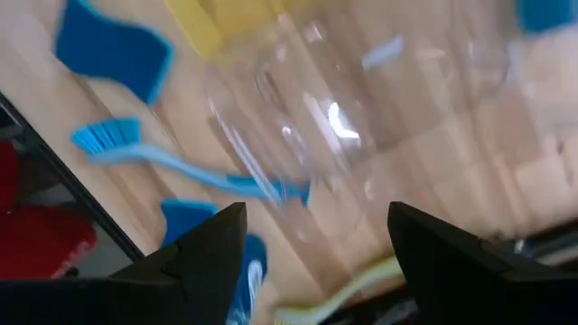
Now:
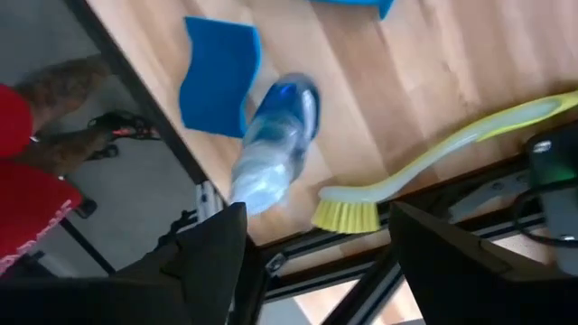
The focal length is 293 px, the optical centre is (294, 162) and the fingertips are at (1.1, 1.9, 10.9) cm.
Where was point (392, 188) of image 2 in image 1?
[327, 311]
